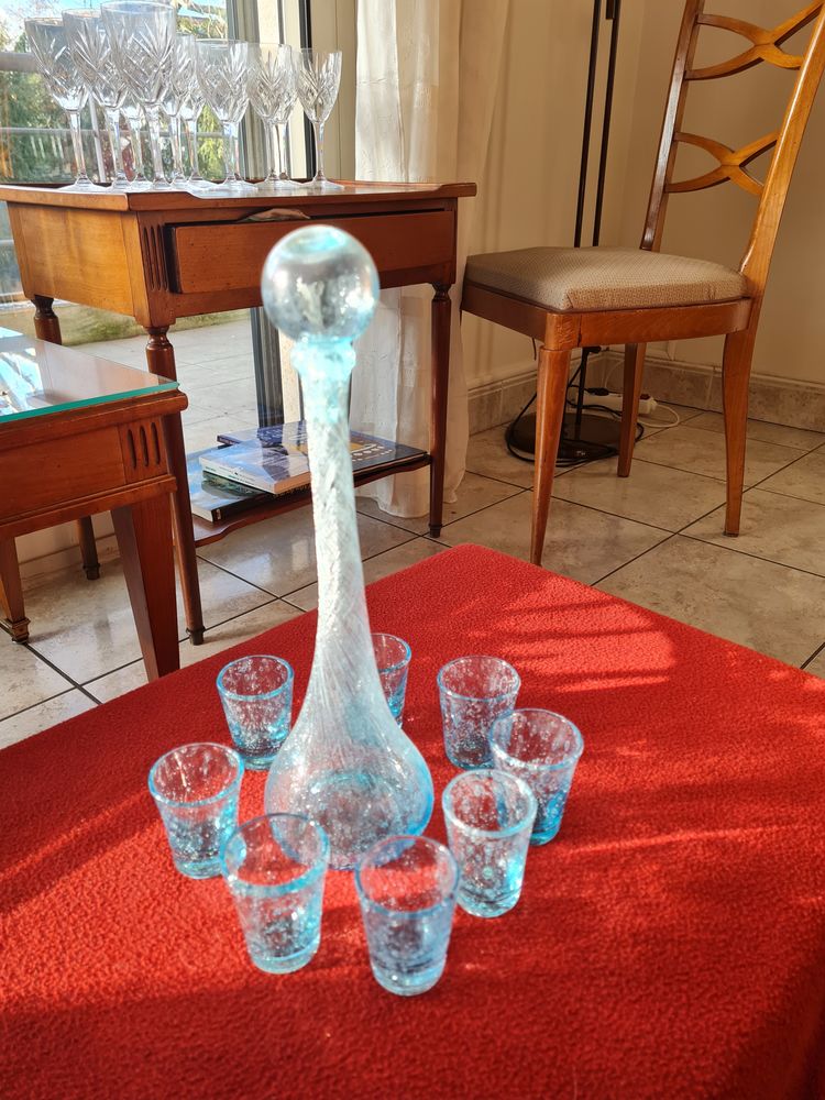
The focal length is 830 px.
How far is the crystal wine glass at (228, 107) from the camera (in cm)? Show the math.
Edges: (222, 41), (225, 190)
Actual size ~ 19.9 cm
Size in the image = sqrt((225 - 222)**2 + (190 - 41)**2) = 149 px
Depth = focal length * actual size / size in the image = 830 * 19.9 / 149 = 110.9 cm
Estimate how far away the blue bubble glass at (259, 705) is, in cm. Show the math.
Edges: (255, 655), (255, 771)
Actual size ~ 7.5 cm
Size in the image = 771 - 655 = 116 px
Depth = focal length * actual size / size in the image = 830 * 7.5 / 116 = 53.7 cm
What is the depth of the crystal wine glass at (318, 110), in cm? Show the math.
Edges: (318, 51), (318, 188)
Actual size ~ 19.4 cm
Size in the image = 188 - 51 = 137 px
Depth = focal length * actual size / size in the image = 830 * 19.4 / 137 = 117.5 cm
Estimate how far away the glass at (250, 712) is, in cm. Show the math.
Edges: (254, 655), (254, 771)
Actual size ~ 7.5 cm
Size in the image = 771 - 655 = 116 px
Depth = focal length * actual size / size in the image = 830 * 7.5 / 116 = 53.7 cm
